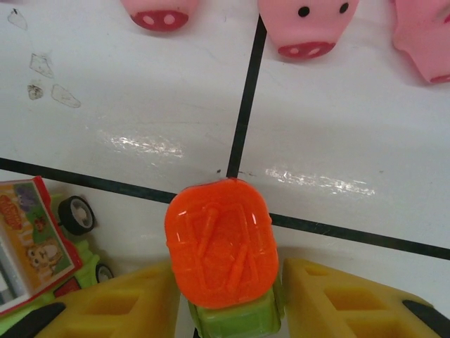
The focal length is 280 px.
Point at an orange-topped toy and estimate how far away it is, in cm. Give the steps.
Location: (222, 246)
Edge pixels: (208, 184), (235, 305)
Size in pixels = √((235 - 208)² + (305 - 184)²) = 124 px
Physical size ≈ 3.1 cm
Depth = focal length × physical size / size in pixels = 280 × 3.1 / 124 = 7.0 cm
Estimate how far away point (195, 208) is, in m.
0.068
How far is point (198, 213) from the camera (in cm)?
6.8
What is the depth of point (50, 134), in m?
0.098
